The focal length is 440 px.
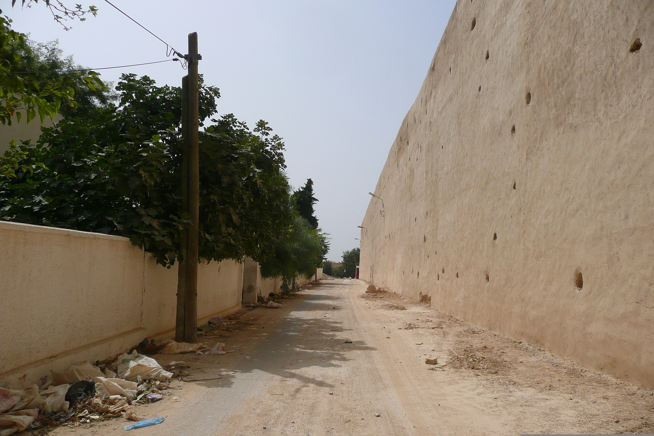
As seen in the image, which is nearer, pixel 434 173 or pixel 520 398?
pixel 520 398

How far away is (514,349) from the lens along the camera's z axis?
7.22 meters

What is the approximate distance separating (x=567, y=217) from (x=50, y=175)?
8.66m

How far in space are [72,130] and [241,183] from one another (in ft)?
11.3

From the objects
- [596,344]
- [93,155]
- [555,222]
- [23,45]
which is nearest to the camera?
[23,45]

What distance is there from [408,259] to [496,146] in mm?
11231

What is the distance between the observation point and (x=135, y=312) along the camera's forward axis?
24.0 feet

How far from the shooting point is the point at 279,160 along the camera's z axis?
10141 millimetres

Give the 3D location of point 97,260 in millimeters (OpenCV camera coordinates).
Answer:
(-3189, 596, 6137)

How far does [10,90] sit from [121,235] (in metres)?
3.46

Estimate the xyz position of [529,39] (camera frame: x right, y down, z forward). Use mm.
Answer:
(3540, -3135, 7734)

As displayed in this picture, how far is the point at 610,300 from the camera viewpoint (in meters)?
5.06

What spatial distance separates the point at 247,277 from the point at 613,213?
1433 centimetres

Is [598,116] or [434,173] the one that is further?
[434,173]

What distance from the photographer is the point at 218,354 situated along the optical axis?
7.27 meters

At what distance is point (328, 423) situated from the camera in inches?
159

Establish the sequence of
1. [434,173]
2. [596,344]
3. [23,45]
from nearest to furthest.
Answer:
[23,45], [596,344], [434,173]

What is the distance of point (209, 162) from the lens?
8.73m

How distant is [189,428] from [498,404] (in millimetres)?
3075

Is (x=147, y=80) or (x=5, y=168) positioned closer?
(x=5, y=168)

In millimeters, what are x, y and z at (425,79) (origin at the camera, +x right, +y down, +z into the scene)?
(4002, -5618, 17906)

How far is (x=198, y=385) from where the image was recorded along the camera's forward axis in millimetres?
5398

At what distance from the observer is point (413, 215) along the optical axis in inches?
758
